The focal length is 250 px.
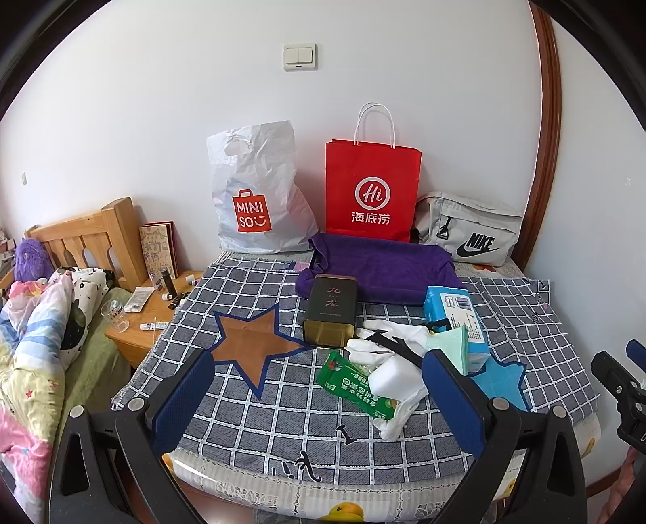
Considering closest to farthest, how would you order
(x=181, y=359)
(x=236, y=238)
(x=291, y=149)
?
(x=181, y=359), (x=291, y=149), (x=236, y=238)

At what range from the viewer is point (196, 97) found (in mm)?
519

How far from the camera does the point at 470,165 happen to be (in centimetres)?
58.8

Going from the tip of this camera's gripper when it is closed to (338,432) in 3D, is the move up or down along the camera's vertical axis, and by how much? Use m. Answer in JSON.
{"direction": "down", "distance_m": 0.162}

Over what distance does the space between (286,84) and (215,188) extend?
0.34 meters

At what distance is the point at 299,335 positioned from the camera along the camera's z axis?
0.41m

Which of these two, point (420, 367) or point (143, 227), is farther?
point (143, 227)

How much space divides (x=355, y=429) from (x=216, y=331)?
28.4 cm

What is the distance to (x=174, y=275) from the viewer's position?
2.691ft

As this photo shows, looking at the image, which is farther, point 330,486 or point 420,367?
point 420,367

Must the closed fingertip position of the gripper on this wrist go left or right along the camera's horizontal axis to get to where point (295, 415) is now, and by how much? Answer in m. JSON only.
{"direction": "left", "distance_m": 0.031}

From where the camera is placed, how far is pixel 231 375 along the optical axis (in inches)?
13.46

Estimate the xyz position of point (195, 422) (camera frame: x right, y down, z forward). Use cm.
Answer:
(-17.1, 19.7, 27.1)

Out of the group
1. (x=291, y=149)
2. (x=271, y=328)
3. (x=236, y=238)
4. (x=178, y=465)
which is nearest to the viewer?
(x=178, y=465)

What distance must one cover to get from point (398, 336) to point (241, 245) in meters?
0.44

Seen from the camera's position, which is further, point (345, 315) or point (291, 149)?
point (291, 149)

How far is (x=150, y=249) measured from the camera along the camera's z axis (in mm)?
782

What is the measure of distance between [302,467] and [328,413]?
8.7 centimetres

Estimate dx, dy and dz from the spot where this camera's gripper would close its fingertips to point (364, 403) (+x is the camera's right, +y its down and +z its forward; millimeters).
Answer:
(60, 127, 164)

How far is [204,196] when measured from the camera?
71.0 centimetres

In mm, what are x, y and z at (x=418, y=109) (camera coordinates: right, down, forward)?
(272, -467, 518)

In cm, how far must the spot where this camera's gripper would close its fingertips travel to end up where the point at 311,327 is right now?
24.6

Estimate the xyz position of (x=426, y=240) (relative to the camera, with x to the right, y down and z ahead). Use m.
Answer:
(0.298, -0.112, 0.636)

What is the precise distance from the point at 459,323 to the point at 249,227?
18.81 inches

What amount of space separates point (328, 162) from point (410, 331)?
1.350ft

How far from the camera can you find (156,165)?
645 millimetres

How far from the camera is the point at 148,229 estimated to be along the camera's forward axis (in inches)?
29.54
